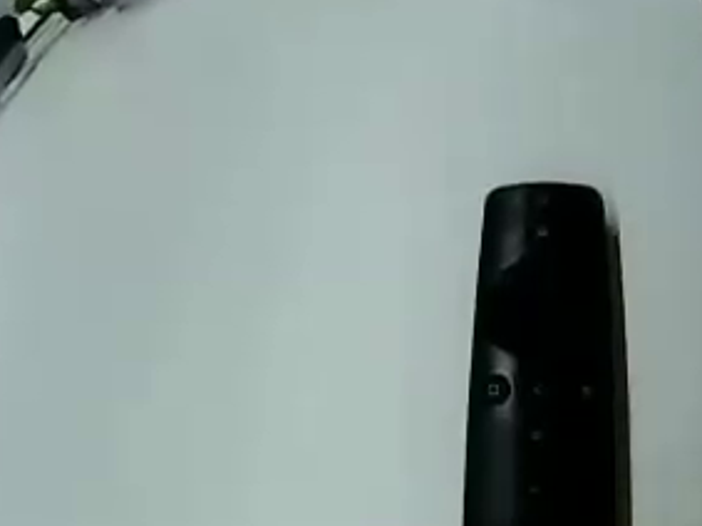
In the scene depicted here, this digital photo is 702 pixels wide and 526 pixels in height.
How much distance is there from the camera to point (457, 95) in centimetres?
21.4

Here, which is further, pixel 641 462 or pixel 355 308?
pixel 355 308

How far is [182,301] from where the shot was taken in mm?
212

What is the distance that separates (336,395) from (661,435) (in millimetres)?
99

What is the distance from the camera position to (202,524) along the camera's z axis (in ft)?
0.523

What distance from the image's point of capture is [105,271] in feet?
0.805

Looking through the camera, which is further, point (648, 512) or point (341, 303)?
point (341, 303)

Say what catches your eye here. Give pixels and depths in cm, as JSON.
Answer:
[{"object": "white table", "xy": [222, 251], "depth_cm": 21.6}, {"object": "black remote control", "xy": [542, 437], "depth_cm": 11.5}]

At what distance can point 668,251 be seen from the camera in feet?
0.472

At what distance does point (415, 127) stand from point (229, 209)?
0.285ft

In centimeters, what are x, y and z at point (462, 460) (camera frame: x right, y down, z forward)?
(2.9, 5.5, 13.7)

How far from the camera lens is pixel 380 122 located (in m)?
0.221

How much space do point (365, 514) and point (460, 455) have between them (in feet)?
0.110

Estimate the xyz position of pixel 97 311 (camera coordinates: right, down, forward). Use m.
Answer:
(-0.126, 0.018, 0.233)

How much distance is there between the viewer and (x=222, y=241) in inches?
8.62

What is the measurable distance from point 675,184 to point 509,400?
0.332 feet

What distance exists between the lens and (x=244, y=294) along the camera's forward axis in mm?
199

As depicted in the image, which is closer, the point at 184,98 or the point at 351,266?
the point at 351,266
